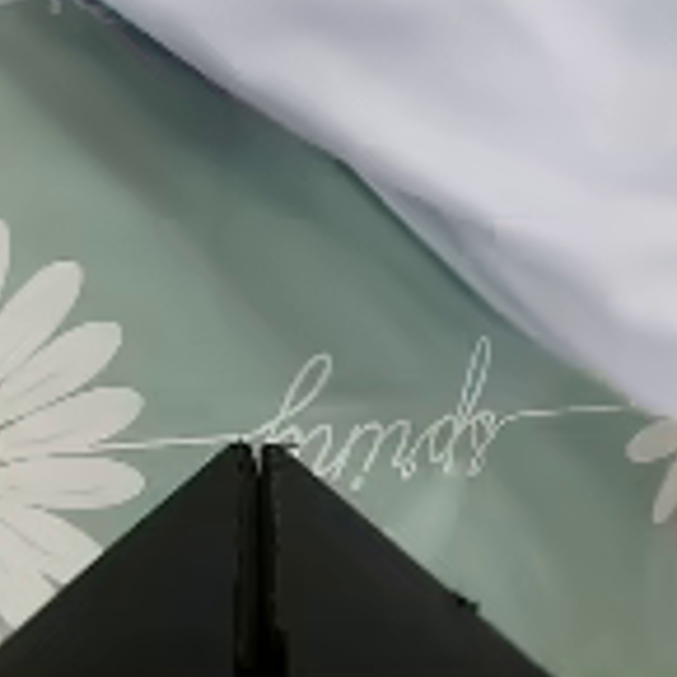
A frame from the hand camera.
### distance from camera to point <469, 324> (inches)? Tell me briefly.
The range from the camera to point <469, 324> is 14.4 in.

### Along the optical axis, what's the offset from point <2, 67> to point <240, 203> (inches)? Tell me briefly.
Measured from the camera, point <240, 203> sits behind point <2, 67> by 1.6 in.

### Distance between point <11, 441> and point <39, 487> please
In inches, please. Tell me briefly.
Between point <11, 441> and point <39, 487>, the distance is 0.6 in.

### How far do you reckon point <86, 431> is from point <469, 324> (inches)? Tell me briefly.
The distance separating point <86, 431> and point <469, 324> is roughly 5.3 in.

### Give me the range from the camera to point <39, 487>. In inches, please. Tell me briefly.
From where the picture was taken, point <39, 487> is about 11.0 in away.

